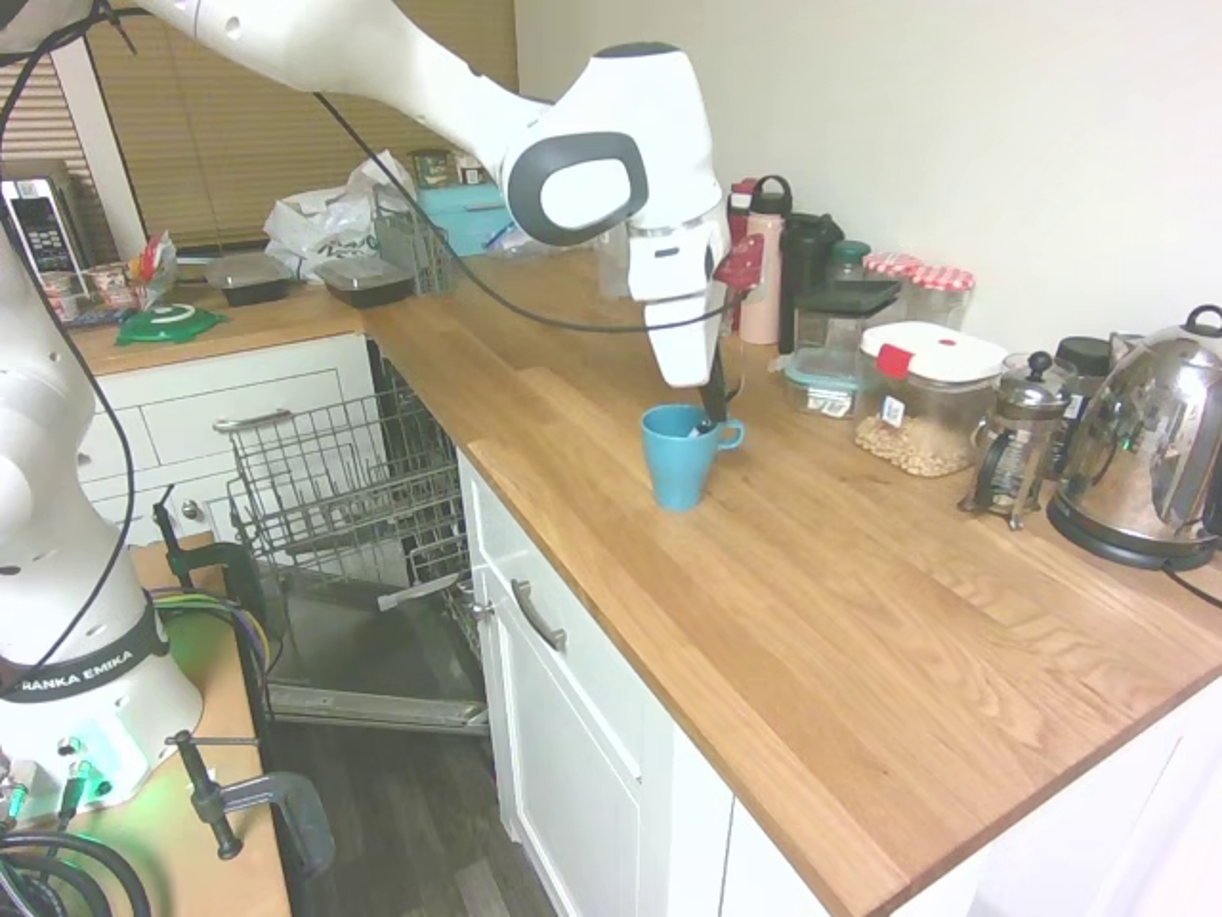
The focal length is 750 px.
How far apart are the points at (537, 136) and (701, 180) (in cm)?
13.7
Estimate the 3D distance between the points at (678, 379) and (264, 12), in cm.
38.6
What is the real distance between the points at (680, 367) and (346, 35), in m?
0.341
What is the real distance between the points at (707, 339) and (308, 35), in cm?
37.0
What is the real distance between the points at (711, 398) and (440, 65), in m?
0.379
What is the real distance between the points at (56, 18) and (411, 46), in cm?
23.1
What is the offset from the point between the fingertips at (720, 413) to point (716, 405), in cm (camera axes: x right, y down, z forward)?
-0.7, -0.7, -1.9
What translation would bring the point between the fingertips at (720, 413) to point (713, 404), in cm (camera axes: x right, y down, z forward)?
-1.1, -0.8, -2.0
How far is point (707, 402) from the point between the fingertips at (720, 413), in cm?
2.8
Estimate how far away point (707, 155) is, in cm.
60.3
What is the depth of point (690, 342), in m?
0.616
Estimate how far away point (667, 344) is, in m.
0.623
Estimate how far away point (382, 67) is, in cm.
58.0
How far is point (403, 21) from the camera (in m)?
0.576
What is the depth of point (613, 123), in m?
0.568
